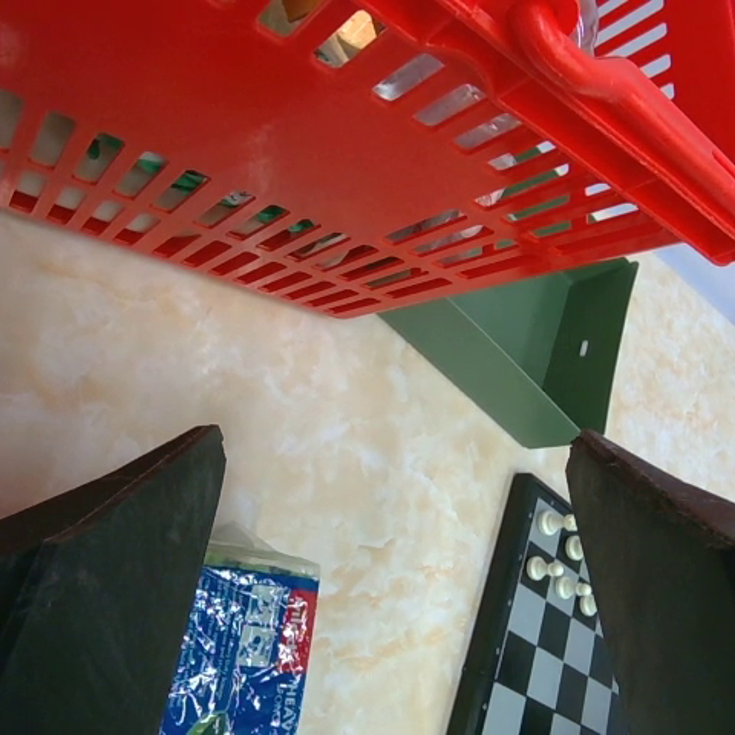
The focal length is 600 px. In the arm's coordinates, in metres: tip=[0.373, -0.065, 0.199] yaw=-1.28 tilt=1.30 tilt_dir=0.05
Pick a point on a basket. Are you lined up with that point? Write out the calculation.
Basket: pixel (196, 138)
Where the gripper would land if it went straight down: (146, 506)
Offset right in the picture: about -0.042 m (as if seen from straight overhead; perspective puts the point's pixel right of the landing spot)
Offset up in the picture: about 0.102 m
Picture right, in the arm's axes = (cos(yaw), sin(yaw)) = (cos(-1.28), sin(-1.28)) = (0.287, -0.958)
Picture up, in the arm's axes = (-sin(yaw), cos(yaw)) = (0.958, 0.287)
Move = offset right * picture right + offset up * picture up = -0.042 * (0.287, -0.958) + 0.102 * (0.958, 0.287) = (0.086, 0.070) m
New position = tip + move = (0.373, -0.065) + (0.086, 0.070) = (0.459, 0.005) m
Distance to move = sqrt(0.086^2 + 0.070^2) = 0.111 m
Lined up (within 0.02 m)? 0.111 >= 0.02, so no
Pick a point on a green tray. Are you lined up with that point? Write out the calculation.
Green tray: pixel (533, 345)
Where the gripper would land if it went straight down: (146, 506)
Offset right in the picture: about 0.296 m
Offset up in the picture: about 0.153 m
Picture right, in the arm's axes = (cos(yaw), sin(yaw)) = (cos(-1.28), sin(-1.28)) = (0.287, -0.958)
Picture up, in the arm's axes = (-sin(yaw), cos(yaw)) = (0.958, 0.287)
Move = offset right * picture right + offset up * picture up = 0.296 * (0.287, -0.958) + 0.153 * (0.958, 0.287) = (0.232, -0.240) m
New position = tip + move = (0.373, -0.065) + (0.232, -0.240) = (0.605, -0.305) m
Distance to move = sqrt(0.232^2 + (-0.240)^2) = 0.334 m
Lined up (within 0.02 m)? 0.334 >= 0.02, so no
